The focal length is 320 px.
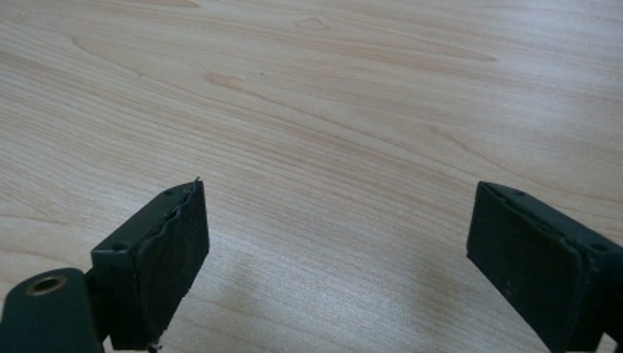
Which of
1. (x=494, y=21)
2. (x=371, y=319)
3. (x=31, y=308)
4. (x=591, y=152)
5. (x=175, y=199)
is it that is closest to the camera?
(x=31, y=308)

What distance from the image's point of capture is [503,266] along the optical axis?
0.259 feet

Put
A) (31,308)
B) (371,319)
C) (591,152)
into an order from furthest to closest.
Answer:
(591,152) > (371,319) > (31,308)

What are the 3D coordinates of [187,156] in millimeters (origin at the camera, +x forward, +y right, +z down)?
(145, -56, -9)

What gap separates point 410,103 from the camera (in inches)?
6.15

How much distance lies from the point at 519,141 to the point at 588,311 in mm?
102

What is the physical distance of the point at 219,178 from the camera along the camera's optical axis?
0.455 ft

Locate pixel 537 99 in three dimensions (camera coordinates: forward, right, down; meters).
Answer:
(0.156, 0.111, -0.038)

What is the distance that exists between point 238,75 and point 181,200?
10.8 cm

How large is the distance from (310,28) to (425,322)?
0.162 metres

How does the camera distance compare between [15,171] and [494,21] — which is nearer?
[15,171]

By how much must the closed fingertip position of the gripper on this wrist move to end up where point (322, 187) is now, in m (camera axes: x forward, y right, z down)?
(0.023, -0.004, -0.002)

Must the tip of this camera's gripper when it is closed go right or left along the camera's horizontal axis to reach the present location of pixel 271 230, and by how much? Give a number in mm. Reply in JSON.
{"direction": "left", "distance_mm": 25}

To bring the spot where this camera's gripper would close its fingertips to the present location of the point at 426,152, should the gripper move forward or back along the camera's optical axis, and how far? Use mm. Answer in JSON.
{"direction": "forward", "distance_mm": 30}

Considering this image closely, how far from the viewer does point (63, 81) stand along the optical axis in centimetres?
17.1

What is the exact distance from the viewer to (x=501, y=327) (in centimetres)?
10.8

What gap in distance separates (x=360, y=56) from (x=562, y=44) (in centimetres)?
11.1

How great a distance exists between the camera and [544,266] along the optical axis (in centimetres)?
6.7

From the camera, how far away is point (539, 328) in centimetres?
6.9

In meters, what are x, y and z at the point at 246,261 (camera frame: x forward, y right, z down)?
(0.121, -0.025, 0.032)

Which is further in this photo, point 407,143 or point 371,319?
point 407,143

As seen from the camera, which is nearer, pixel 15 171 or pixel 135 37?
pixel 15 171

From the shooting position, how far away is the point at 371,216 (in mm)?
128

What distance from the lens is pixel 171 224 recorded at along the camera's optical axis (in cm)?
7.2

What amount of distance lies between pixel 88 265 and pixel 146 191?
0.113ft

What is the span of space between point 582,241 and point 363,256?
70 millimetres

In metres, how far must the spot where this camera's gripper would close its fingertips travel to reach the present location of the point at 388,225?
0.029
